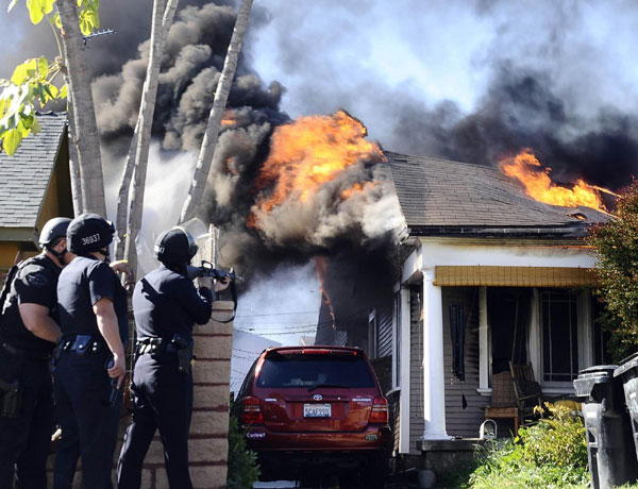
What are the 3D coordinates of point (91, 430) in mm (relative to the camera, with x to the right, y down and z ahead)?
(-1278, 1045, 5012)

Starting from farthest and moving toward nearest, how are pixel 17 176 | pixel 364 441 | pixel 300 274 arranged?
pixel 300 274
pixel 17 176
pixel 364 441

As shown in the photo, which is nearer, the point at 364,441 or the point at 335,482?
the point at 364,441

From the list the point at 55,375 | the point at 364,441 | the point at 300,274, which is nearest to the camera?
the point at 55,375

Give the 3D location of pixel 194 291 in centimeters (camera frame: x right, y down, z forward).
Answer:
(-79, 30, 564)

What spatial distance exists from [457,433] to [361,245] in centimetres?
334

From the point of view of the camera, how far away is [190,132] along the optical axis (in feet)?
47.5

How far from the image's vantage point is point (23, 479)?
546 cm

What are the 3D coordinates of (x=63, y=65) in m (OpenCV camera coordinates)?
(-2.59, -1.82, 9.03)

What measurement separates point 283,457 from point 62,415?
416 cm

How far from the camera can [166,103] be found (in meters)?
14.9

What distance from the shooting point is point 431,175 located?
15.8 m

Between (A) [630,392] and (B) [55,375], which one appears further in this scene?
(A) [630,392]

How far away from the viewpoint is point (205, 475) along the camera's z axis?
637 centimetres

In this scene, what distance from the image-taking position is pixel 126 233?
31.2 feet

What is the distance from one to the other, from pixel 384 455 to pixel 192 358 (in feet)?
13.6

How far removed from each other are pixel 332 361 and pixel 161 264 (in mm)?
3576

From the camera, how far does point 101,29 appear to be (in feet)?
55.6

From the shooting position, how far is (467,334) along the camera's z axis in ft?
46.6

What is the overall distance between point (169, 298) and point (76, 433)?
101 cm

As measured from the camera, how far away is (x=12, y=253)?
503 inches

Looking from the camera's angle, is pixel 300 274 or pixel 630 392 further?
pixel 300 274

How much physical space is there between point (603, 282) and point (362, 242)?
4.03 m
